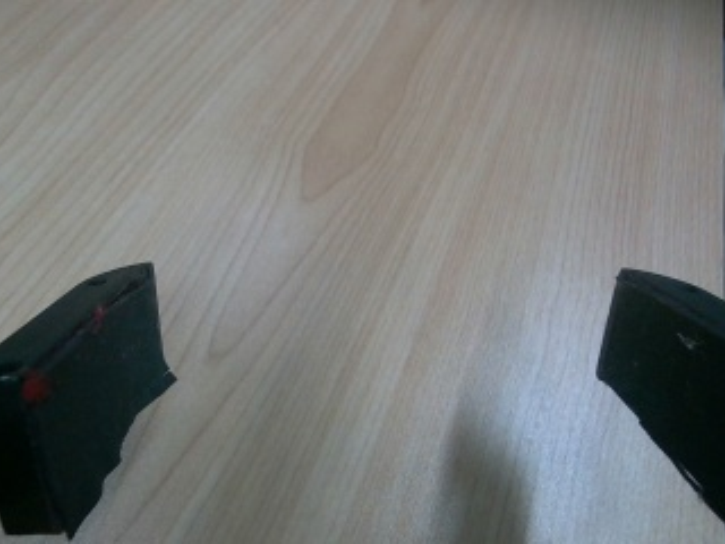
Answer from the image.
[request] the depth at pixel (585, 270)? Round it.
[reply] 15 cm
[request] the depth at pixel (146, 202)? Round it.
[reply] 15 cm
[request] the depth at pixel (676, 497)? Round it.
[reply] 12 cm
